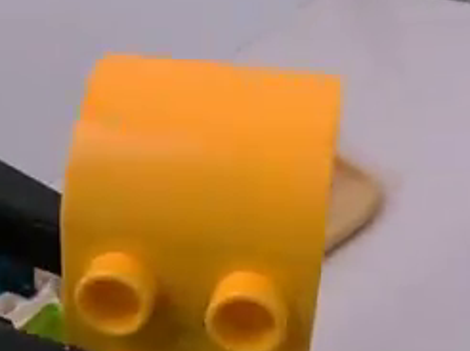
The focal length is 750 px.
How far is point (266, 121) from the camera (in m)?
0.088
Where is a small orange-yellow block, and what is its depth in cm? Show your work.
Pixel: (195, 199)
Edges: (62, 248), (318, 279)
Size in pixels = √((318 − 62)² + (279 − 248)²) = 258 px
Actual size ≈ 3.1 cm
Depth = focal length × actual size / size in pixels = 750 × 3.1 / 258 = 9.0 cm
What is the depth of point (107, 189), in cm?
9.0
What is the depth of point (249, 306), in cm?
8.9
